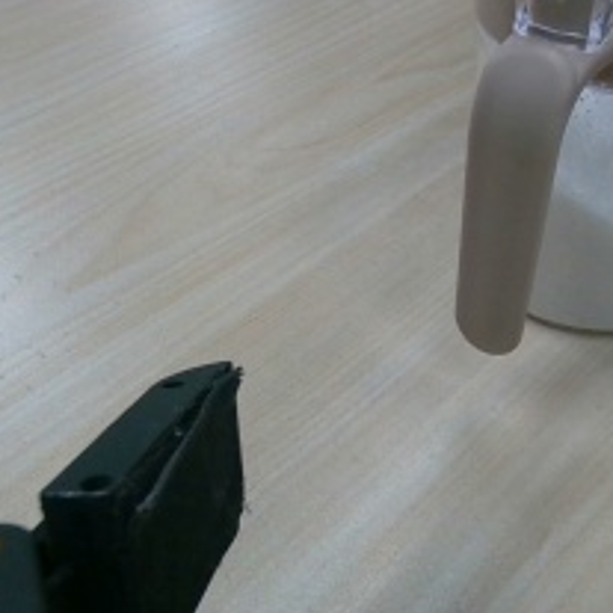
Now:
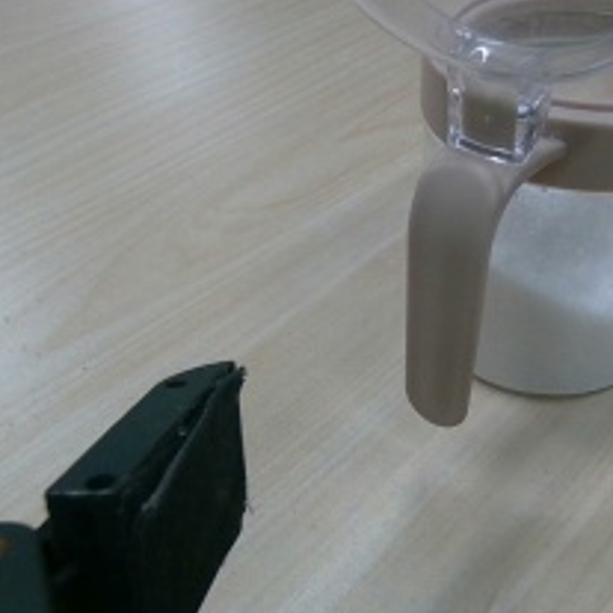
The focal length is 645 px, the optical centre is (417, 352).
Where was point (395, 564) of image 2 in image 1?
[442, 497]
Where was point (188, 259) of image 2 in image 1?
[220, 196]
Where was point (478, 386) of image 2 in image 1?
[528, 320]
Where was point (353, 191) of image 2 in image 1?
[390, 130]
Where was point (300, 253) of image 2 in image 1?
[336, 191]
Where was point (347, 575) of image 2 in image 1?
[393, 508]
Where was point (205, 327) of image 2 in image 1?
[240, 262]
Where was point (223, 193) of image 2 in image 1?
[255, 133]
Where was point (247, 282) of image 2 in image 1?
[281, 219]
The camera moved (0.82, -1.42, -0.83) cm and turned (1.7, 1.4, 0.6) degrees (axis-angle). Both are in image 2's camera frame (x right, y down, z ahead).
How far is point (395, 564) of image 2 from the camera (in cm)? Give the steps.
Same point in image 1: (442, 497)
Lens distortion: small
With the camera's turn undone = (442, 497) rotated by (-1.7, -1.4, -0.6) degrees = (428, 517)
Shift in y = 517 - 564 = -47 px
Pixels from centre = 517 - 352 = 165 px
Depth = (focal length * move down - pixels from centre * move ahead) / shift = (645 * (-1.42) - 165 * (-0.83)) / (-47) = (-915.9 - (-136.95)) / (-47) = -778.95 / (-47) = 16.6 cm
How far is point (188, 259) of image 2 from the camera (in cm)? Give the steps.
Same point in image 1: (220, 196)
Lens distortion: small
With the camera's turn undone = (220, 196) rotated by (-1.7, -1.4, -0.6) degrees = (202, 217)
Shift in y = 217 - 259 = -42 px
Pixels from centre = 217 - 352 = -135 px
Depth = (focal length * move down - pixels from centre * move ahead) / shift = (645 * (-1.42) - (-135) * (-0.83)) / (-42) = (-915.9 - 112.05) / (-42) = -1027.95 / (-42) = 24.5 cm
